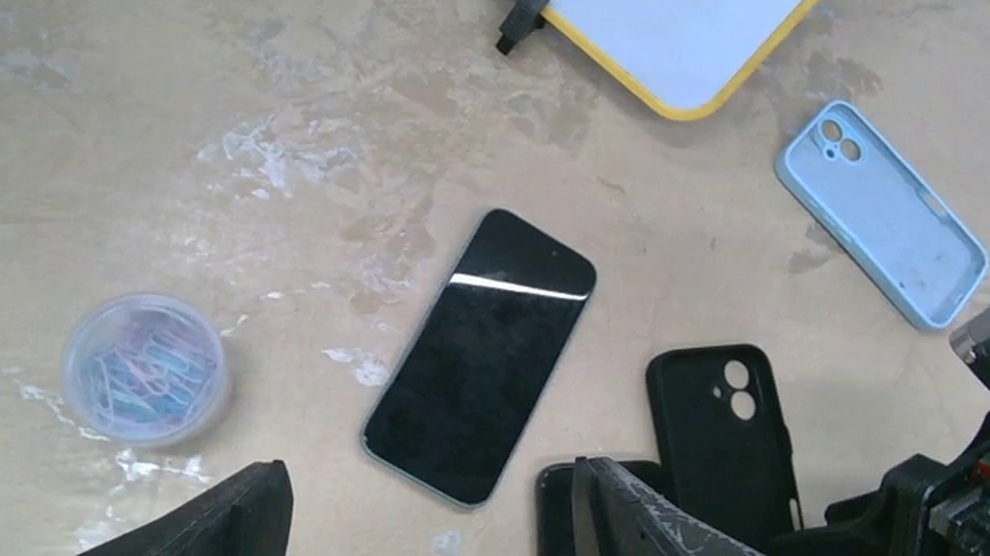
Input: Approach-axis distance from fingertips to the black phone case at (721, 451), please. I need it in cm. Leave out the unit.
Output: 13.5
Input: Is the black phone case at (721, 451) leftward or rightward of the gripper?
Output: right
